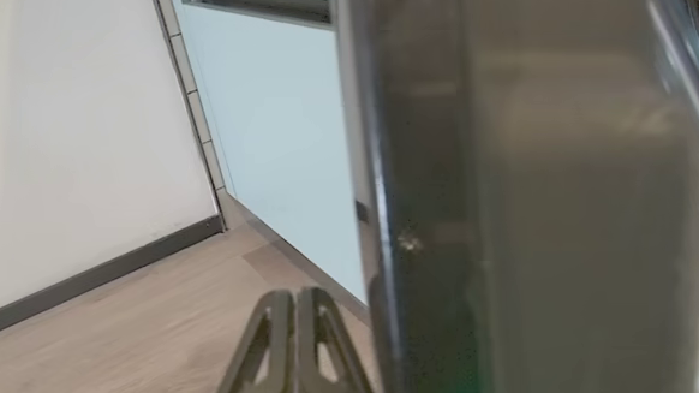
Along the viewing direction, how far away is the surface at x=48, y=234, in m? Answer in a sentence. Measured from the camera, the surface at x=48, y=234 is 1.071 meters away.
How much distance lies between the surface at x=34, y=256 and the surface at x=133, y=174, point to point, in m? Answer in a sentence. The distance of the surface at x=34, y=256 from the surface at x=133, y=174 is about 0.242 meters.
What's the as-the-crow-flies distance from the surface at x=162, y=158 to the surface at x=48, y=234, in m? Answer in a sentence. The surface at x=48, y=234 lies at a distance from the surface at x=162, y=158 of about 0.260 meters.
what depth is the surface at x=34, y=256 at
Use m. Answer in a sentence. From the lens, the surface at x=34, y=256 is about 1.068 meters away.
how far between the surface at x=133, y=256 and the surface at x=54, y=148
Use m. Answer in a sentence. The surface at x=133, y=256 and the surface at x=54, y=148 are 0.263 meters apart.
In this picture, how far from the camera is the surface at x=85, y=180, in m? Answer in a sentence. The distance between the lens and the surface at x=85, y=180 is 1.080 meters.
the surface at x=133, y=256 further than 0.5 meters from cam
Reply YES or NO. YES
